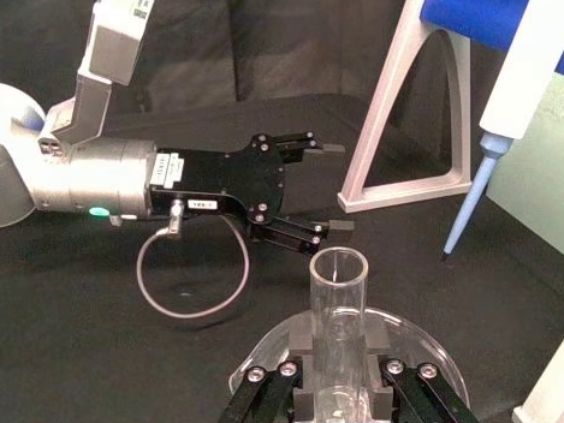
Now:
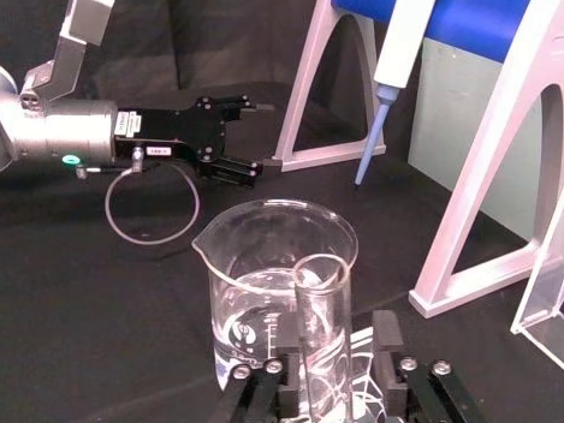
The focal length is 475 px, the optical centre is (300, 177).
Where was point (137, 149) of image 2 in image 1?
[177, 203]
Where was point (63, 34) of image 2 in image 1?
[83, 72]
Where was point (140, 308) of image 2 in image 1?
[170, 401]
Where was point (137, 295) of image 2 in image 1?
[169, 381]
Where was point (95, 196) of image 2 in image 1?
[135, 237]
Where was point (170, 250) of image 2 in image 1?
[211, 321]
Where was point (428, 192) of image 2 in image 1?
[525, 248]
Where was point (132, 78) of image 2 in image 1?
[189, 89]
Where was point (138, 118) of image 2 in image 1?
[180, 162]
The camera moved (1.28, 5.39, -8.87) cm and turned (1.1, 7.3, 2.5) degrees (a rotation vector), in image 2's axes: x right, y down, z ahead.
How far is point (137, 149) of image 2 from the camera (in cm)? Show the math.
Match in image 1: (177, 203)
Lens distortion: small
Without the rotation = (177, 203) rotated by (-1.1, -7.3, -2.5) degrees = (111, 220)
Parallax in y = 220 - 149 = 71 px
Pixels from centre = 220 - 177 = 43 px
Depth = (focal length · move down - pixels from centre · move ahead) / parallax = (475 · 5.39 - 43 · (-8.87)) / 71 = (2560.25 - (-381.41)) / 71 = 2941.66 / 71 = 41.4 cm
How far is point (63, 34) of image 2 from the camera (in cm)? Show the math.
Match in image 1: (83, 72)
Lens distortion: small
Without the rotation = (83, 72) rotated by (-1.1, -7.3, -2.5) degrees = (1, 86)
Parallax in x = 1 - 63 = -62 px
Pixels from centre = 1 - 300 = -299 px
Depth = (focal length · move right - pixels from centre · move ahead) / parallax = (475 · 1.28 - (-299) · (-8.87)) / (-62) = (608 - 2652.13) / (-62) = -2044.13 / (-62) = 33.0 cm
